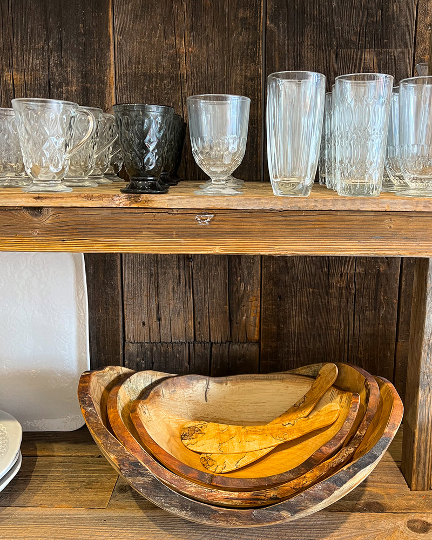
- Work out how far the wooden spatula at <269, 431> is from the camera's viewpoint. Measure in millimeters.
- That's 944 mm.
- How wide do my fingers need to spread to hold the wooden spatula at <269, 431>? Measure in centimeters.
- I'd put it at 3.0 cm.
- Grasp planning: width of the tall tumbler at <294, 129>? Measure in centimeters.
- The tall tumbler at <294, 129>: about 5.9 cm.
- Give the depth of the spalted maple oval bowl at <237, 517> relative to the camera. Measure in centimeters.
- The camera is 76.6 cm from the spalted maple oval bowl at <237, 517>.
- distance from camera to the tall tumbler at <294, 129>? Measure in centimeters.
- The tall tumbler at <294, 129> sits about 81.1 cm away.
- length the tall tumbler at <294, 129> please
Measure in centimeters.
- It's 13.6 cm long.
